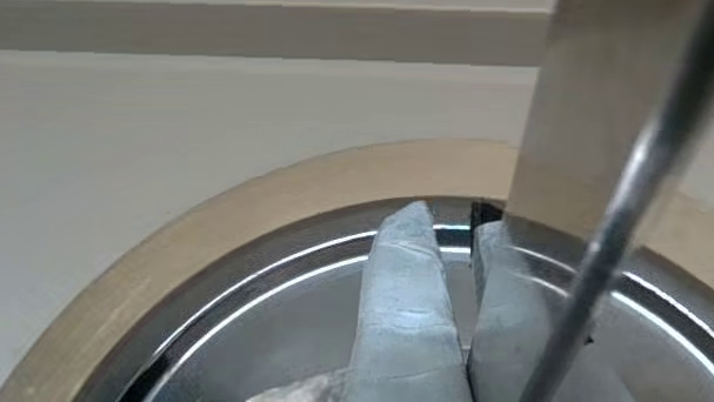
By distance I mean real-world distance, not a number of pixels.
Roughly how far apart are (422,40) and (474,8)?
2.3 cm

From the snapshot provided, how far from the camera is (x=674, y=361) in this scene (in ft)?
0.73

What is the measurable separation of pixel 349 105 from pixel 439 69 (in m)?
0.04

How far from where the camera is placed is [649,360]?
224mm

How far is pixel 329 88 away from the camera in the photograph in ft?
0.96

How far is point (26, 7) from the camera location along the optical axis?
0.983ft

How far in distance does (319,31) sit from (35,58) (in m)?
0.12

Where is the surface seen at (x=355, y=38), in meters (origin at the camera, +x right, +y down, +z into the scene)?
(0.000, -0.060, 0.290)

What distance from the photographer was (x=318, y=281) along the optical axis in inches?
9.62

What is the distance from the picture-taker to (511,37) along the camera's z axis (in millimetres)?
279

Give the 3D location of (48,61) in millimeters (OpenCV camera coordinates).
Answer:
(-123, -55, 315)

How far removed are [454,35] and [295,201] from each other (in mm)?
86

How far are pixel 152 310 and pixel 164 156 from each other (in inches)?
2.69

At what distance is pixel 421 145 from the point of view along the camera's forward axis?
0.890 ft

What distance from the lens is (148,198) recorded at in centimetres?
28.2

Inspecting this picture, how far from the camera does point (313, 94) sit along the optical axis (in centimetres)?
29.4

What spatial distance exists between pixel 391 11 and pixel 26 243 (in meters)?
0.15

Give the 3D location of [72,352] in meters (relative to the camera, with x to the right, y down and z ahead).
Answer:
(-0.089, 0.048, 0.238)
